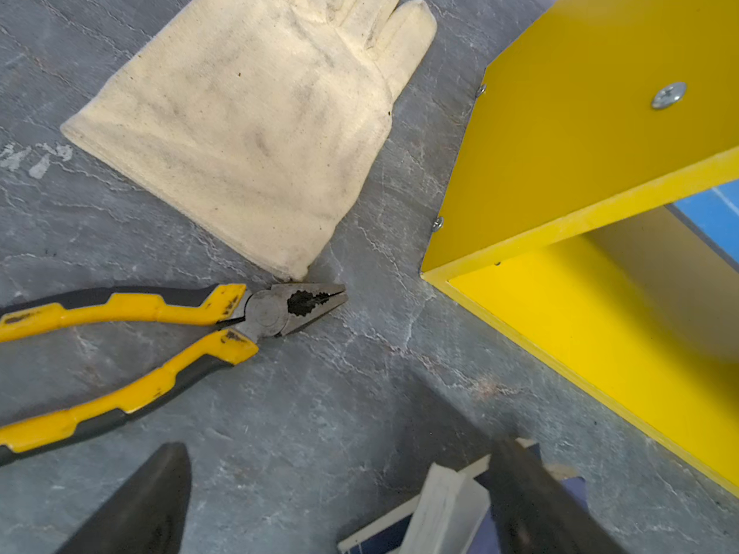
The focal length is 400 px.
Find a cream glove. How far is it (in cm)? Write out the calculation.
Location: (241, 118)
Edge pixels: (177, 14), (379, 147)
Size in pixels = √((379 − 177)² + (147 − 14)²) = 242 px
Physical size ≈ 13.6 cm
Distance from the camera = focal length × physical size ÷ size in pixels = 400 × 13.6 ÷ 242 = 22.5 cm
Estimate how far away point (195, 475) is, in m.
0.171
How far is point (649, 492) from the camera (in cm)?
28.0
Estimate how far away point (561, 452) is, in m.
0.256
